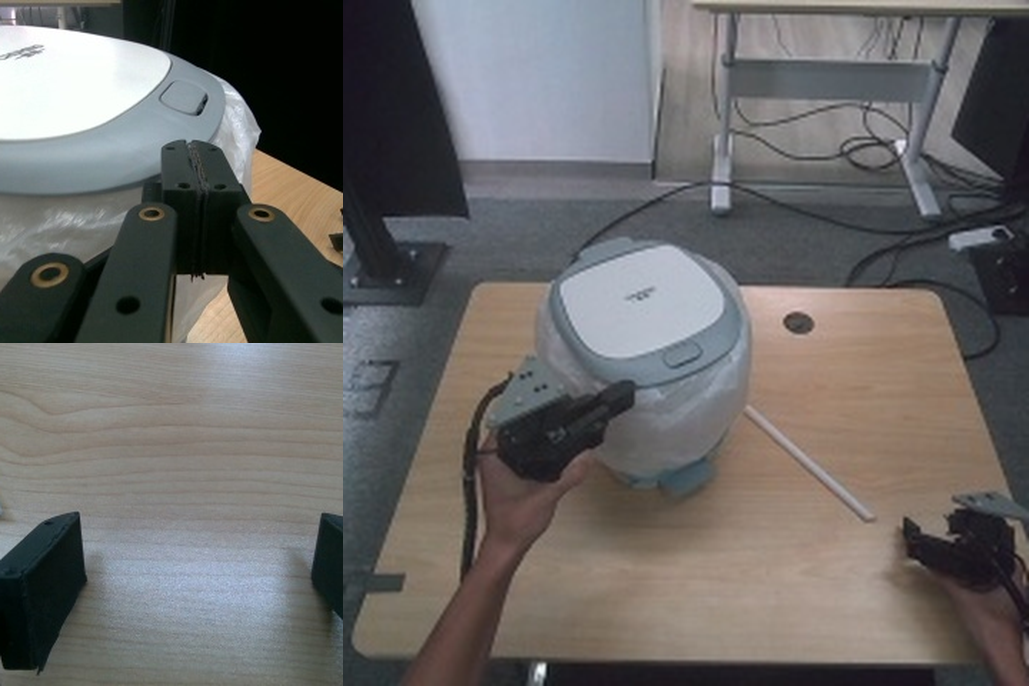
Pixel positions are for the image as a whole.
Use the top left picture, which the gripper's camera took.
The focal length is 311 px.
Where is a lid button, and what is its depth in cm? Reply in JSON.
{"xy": [184, 97], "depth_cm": 15.6}
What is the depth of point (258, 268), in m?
0.06
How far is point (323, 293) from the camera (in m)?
0.05
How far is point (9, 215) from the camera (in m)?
0.09
